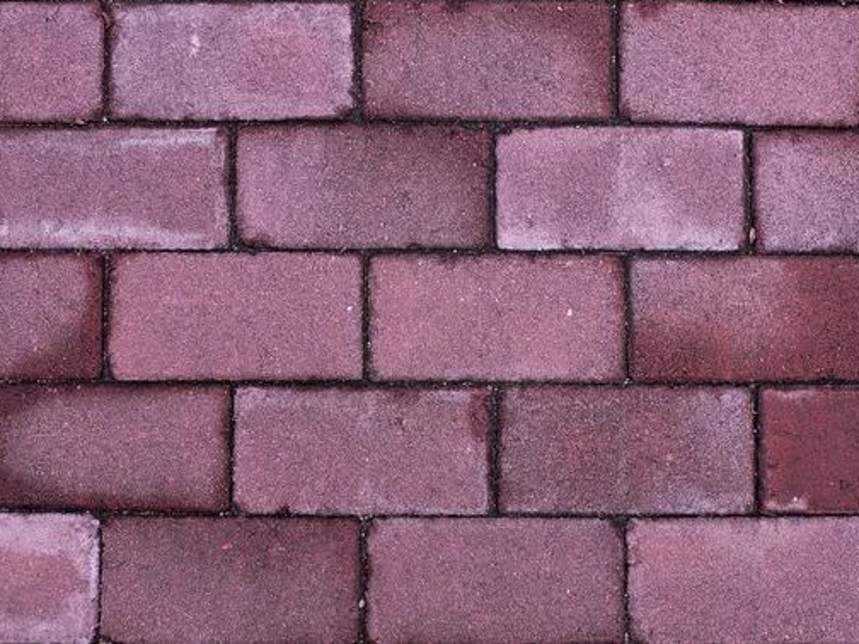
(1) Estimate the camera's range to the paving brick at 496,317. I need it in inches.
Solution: About 43.1 inches.
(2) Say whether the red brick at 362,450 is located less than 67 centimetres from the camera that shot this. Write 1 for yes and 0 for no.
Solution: 0
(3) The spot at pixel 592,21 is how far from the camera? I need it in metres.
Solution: About 1.111 metres.
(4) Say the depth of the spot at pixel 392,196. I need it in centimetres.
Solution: About 110.2 centimetres.
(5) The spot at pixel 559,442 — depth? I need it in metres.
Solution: About 1.093 metres.
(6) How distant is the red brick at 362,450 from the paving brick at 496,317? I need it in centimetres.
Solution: About 14.9 centimetres.
